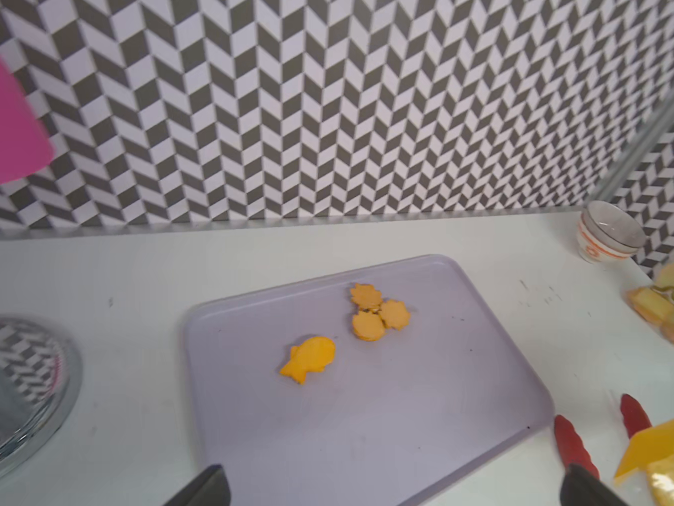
Pixel 273,59 from the fish cookie located at 309,360, distance?
(1) 58.0 cm
(2) 101.3 cm
(3) 33.2 cm
Answer:
3
How far back from the lens is pixel 41,490?
(1) 17.0 cm
(2) 27.5 cm
Answer:
2
Is the fish cookie located at 309,360 more than 20 cm from where the picture was taken?
(1) No
(2) Yes
Answer:
2
What's the camera depth reading for pixel 572,36?
(1) 48.9 cm
(2) 111.5 cm
(3) 73.8 cm
Answer:
1
